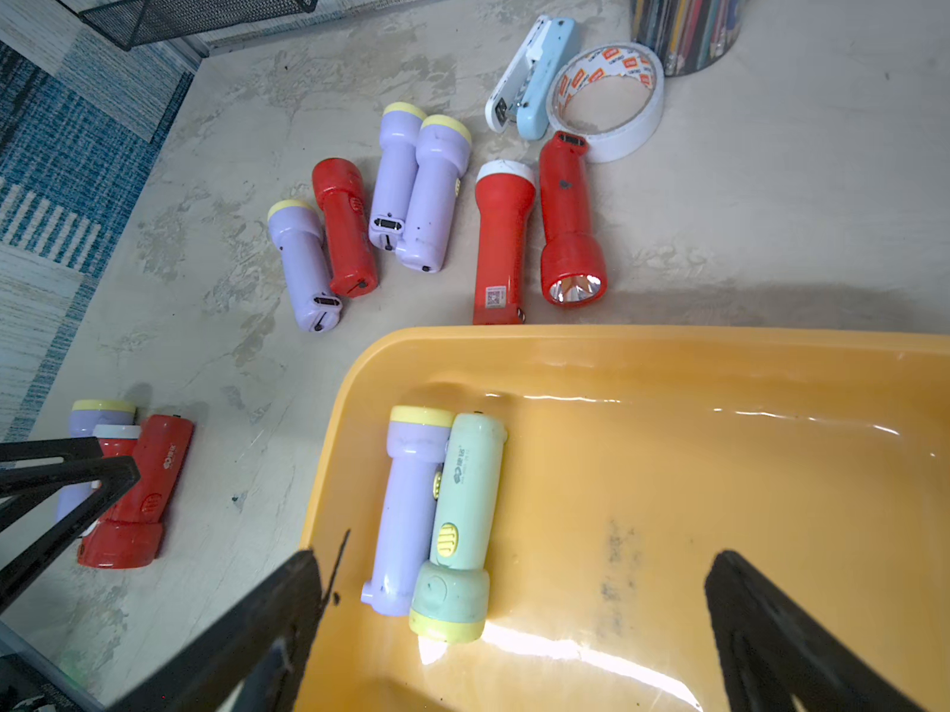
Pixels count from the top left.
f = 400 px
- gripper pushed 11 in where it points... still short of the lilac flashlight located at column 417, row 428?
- no
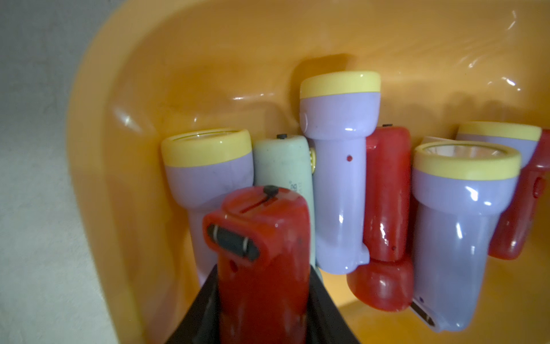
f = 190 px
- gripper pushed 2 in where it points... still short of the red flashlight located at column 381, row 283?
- no
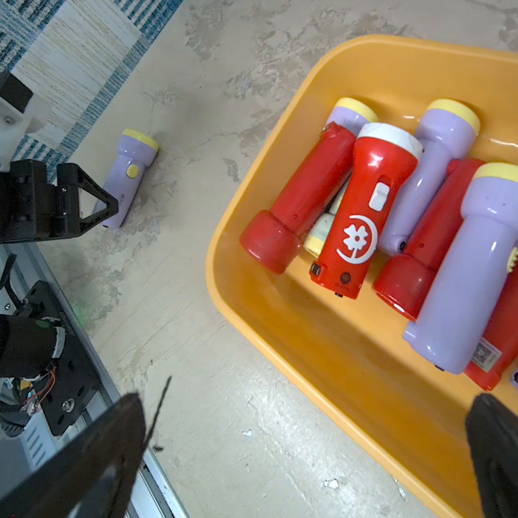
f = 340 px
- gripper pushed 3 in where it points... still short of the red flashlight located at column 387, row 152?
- yes
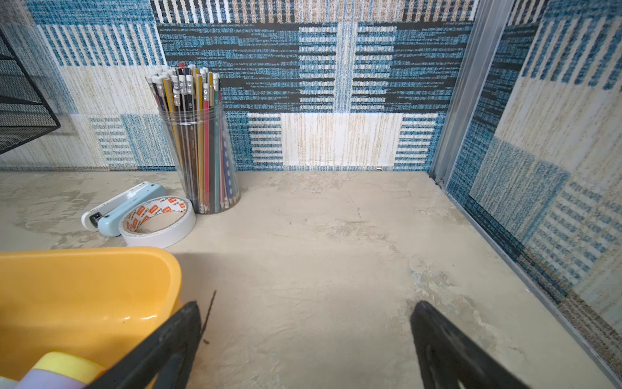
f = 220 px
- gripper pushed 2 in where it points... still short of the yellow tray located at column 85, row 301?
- yes
